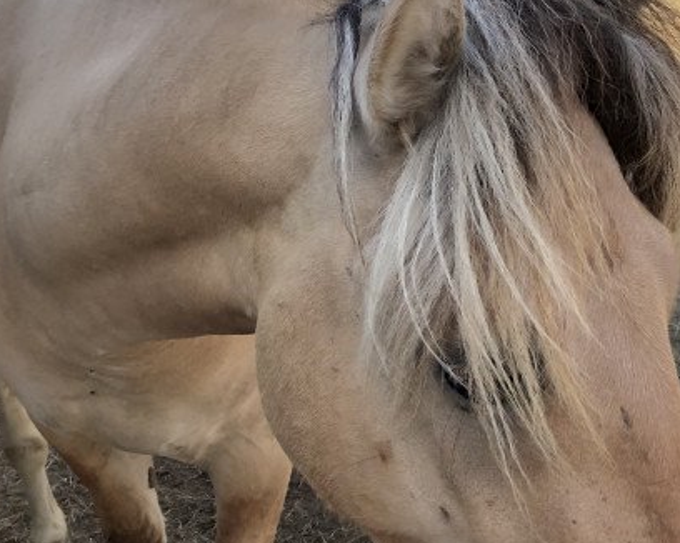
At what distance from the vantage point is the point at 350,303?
1145 millimetres

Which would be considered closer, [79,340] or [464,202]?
[464,202]

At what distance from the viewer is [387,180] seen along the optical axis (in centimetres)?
113

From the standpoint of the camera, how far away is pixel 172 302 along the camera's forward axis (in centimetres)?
145

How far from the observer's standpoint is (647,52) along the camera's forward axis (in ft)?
3.79

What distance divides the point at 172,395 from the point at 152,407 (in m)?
0.04

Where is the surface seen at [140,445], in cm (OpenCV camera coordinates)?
(-35, 31, 187)

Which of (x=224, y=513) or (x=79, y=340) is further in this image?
(x=224, y=513)

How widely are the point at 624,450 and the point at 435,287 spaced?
24 centimetres

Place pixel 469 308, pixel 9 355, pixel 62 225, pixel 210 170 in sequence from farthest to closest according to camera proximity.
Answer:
pixel 9 355, pixel 62 225, pixel 210 170, pixel 469 308

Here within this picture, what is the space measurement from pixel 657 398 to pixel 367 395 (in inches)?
12.1

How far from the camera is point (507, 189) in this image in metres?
1.05

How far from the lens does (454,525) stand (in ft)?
3.64

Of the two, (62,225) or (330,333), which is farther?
(62,225)

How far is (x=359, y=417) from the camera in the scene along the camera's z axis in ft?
3.76

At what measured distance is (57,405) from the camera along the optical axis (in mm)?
1863

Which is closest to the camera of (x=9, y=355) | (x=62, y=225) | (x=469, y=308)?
(x=469, y=308)

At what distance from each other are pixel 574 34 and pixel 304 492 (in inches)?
84.5

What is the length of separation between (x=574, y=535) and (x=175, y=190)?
2.16 ft

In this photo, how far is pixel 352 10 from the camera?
1.17m

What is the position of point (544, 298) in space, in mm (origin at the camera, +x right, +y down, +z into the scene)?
(203, 27, 1025)

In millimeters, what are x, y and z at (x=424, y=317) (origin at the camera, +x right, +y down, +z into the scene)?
(84, 46, 1040)

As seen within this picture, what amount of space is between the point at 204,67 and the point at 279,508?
1.08 meters
